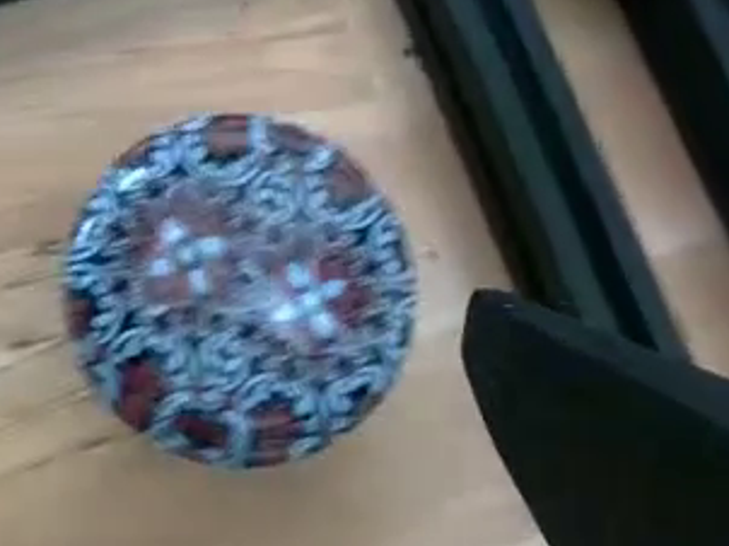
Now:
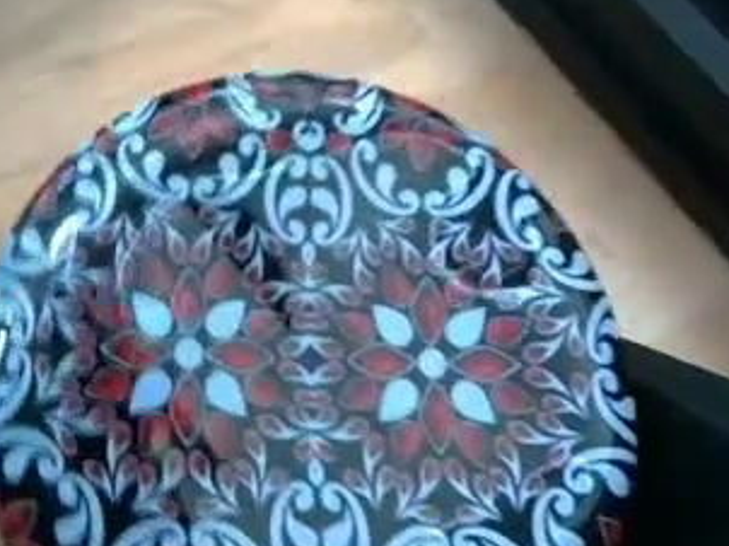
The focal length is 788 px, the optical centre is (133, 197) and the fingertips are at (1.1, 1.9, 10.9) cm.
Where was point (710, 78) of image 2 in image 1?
[527, 183]
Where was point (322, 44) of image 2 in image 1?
[304, 83]
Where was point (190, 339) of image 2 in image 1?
[189, 248]
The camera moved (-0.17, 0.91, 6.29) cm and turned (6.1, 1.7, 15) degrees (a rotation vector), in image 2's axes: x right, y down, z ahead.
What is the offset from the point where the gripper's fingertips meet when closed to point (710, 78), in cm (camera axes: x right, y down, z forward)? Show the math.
Same point in image 1: (527, 183)
Lens distortion: small
Without the rotation = (527, 183) rotated by (-6.1, -1.7, -15) degrees = (491, 169)
Parallax in x = 491 - 710 = -219 px
Pixels from centre = 491 - 133 = 358 px
Depth = (focal length × move right - pixels from centre × move ahead) / parallax = (788 × (-0.17) - 358 × 6.29) / (-219) = (-133.96 - 2251.82) / (-219) = -2385.78 / (-219) = 10.9 cm
Right of the camera = (x - centre x) × depth / focal length = (710 - 133) × 10.9 / 788 = 8.0 cm
Down from the camera = (y - centre y) × depth / focal length = (78 - 197) × 10.9 / 788 = -1.6 cm
Offset = (right, down, depth) - fingertips = (8.0, -1.6, 10.9) - (1.1, 1.9, 10.9) = (6.9, -3.5, 0.0) cm
Is that point where the fingertips would close? no
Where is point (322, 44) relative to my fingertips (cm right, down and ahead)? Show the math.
Same point in image 1: (304, 83)
Lens distortion: small
Without the rotation = (304, 83) rotated by (-6.1, -1.7, -15) degrees = (254, 131)
Parallax in y = 131 - 44 = 87 px
Pixels from centre = 131 - 197 = -66 px
Depth = (focal length × move down - pixels from centre × move ahead) / parallax = (788 × 0.91 - (-66) × 6.29) / 87 = (717.08 - (-415.14)) / 87 = 1132.22 / 87 = 13.0 cm
Right of the camera = (x - centre x) × depth / focal length = (322 - 133) × 13.0 / 788 = 3.1 cm
Down from the camera = (y - centre y) × depth / focal length = (44 - 197) × 13.0 / 788 = -2.5 cm
Offset = (right, down, depth) - fingertips = (3.1, -2.5, 13.0) - (1.1, 1.9, 10.9) = (2.0, -4.4, 2.1) cm
Is that point where the fingertips would close? no
